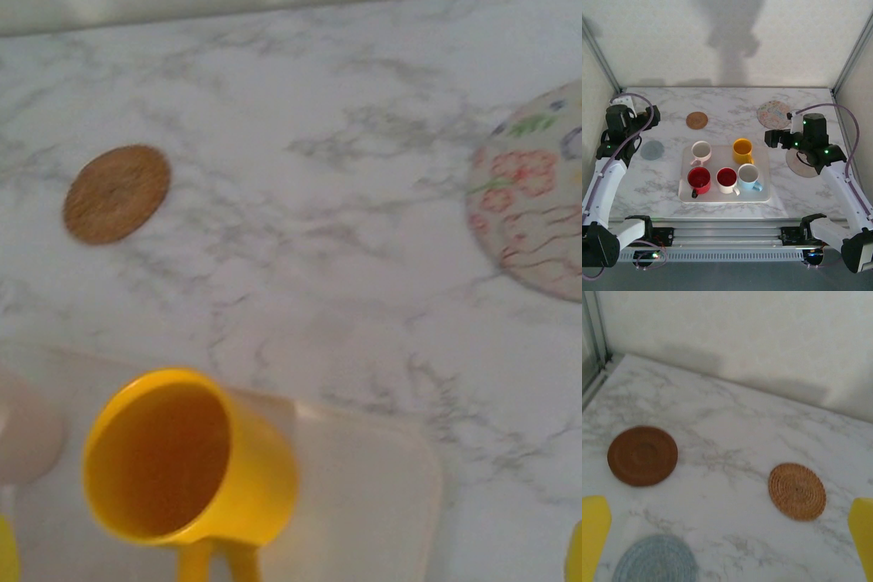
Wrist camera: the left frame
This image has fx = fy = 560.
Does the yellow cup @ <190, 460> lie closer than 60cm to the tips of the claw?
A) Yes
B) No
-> A) Yes
